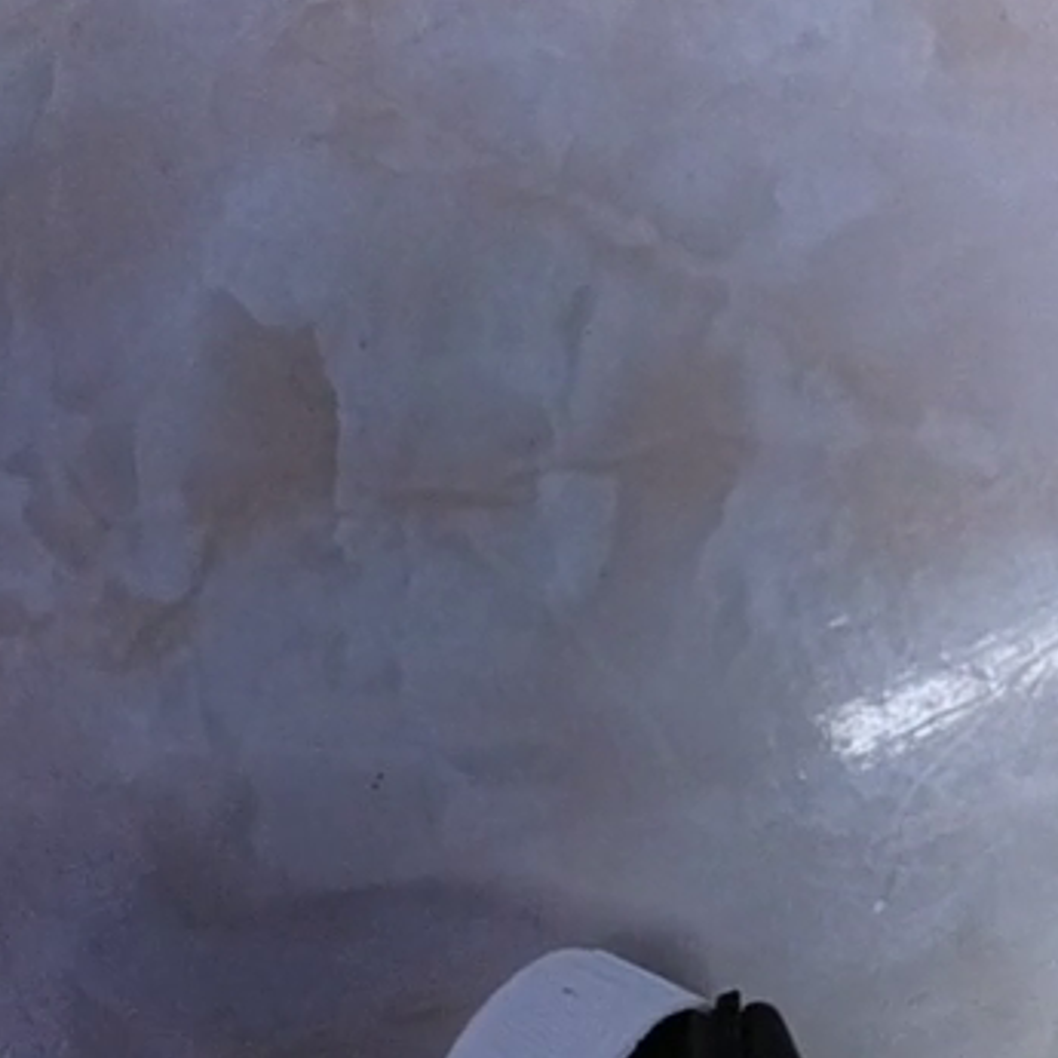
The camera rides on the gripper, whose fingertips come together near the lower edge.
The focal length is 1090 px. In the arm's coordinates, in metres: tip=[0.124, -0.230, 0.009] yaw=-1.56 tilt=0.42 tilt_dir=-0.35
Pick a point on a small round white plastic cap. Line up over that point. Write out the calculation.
Small round white plastic cap: pixel (565, 1025)
Going straight down, the gripper lands at: (690, 1011)
Offset right in the picture ≈ -0.012 m
Offset up in the picture ≈ 0.009 m
Picture right, in the arm's axes = (cos(yaw), sin(yaw)) = (cos(-1.56), sin(-1.56)) = (0.011, -1.000)
Picture up, in the arm's axes = (-sin(yaw), cos(yaw)) = (1.000, 0.011)
Move = offset right * picture right + offset up * picture up = -0.012 * (0.011, -1.000) + 0.009 * (1.000, 0.011) = (0.009, 0.012) m
Goal = tip + move = (0.124, -0.230) + (0.009, 0.012) = (0.133, -0.218) m
Length of the move = sqrt(0.009^2 + 0.012^2) = 0.015 m
Lined up already (within 0.02 m)? 0.015 < 0.02, so yes
